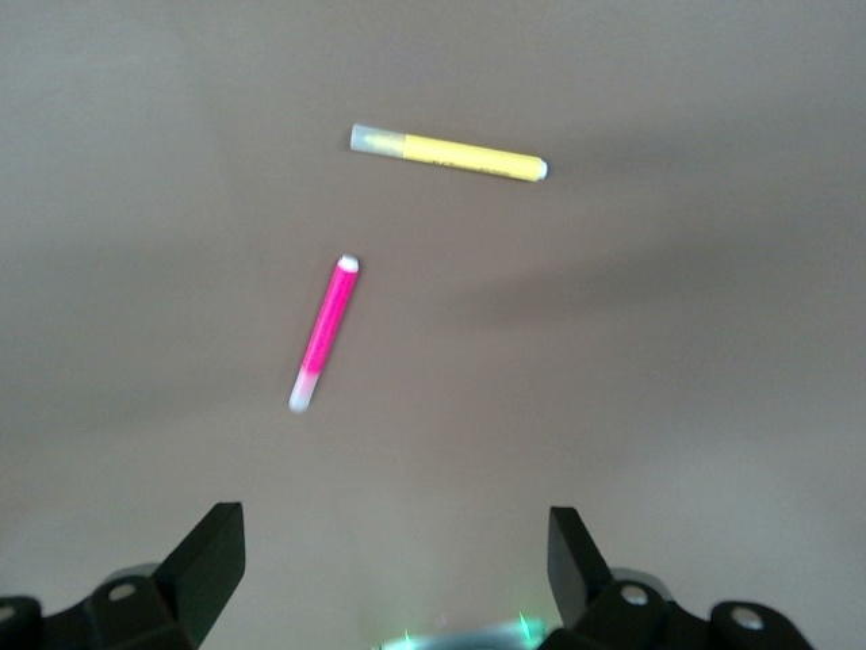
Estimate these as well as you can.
How far apart are the fingertips and the magenta-pink pen at pixel <344, 276>?
My estimate: 0.243 meters.

What is the lateral distance, with direction, from the gripper tips to the yellow pen at pixel <371, 141>?
For the yellow pen at pixel <371, 141>: 0.030 meters left.

How much more must the gripper move forward for its fingers to be level with the yellow pen at pixel <371, 141>?
Approximately 0.196 meters.

